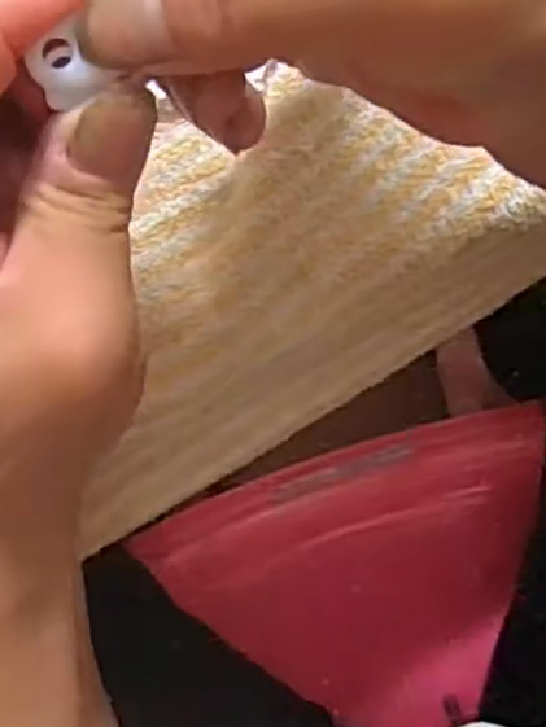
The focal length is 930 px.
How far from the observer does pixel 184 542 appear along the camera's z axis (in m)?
0.493

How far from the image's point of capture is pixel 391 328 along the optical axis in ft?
0.945

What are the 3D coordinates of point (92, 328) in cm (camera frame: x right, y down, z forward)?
(-3.3, -0.6, 16.8)

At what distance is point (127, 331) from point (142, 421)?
0.287ft

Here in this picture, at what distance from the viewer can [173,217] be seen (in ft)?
0.828

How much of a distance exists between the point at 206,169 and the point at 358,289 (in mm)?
53

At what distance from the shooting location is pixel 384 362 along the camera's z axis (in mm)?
299

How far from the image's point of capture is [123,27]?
6.07 inches

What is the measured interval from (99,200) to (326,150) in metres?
0.090

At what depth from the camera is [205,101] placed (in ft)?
0.586

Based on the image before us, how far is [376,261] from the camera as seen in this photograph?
257mm

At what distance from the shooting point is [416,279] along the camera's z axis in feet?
0.872

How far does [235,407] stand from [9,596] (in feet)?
0.337

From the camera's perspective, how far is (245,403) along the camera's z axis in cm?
29.3

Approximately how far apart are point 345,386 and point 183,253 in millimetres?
77

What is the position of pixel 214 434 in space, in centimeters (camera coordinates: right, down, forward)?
(-1.9, 2.1, 29.3)

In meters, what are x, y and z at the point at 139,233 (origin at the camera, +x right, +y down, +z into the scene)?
(-0.037, -0.036, 0.253)

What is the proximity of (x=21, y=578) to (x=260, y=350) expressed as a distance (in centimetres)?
8.8
